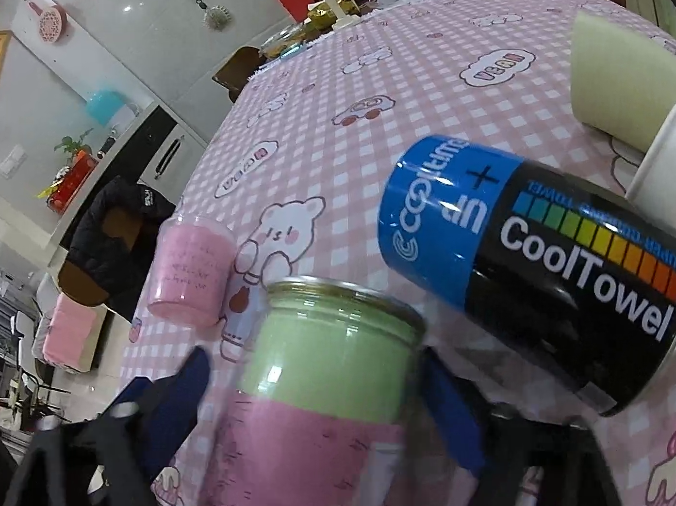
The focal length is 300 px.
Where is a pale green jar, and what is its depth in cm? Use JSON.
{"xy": [336, 347], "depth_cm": 8.4}
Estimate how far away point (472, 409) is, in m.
0.073
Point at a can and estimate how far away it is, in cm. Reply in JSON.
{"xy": [306, 454], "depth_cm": 7.2}
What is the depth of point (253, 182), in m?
0.299
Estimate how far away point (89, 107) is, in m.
1.001
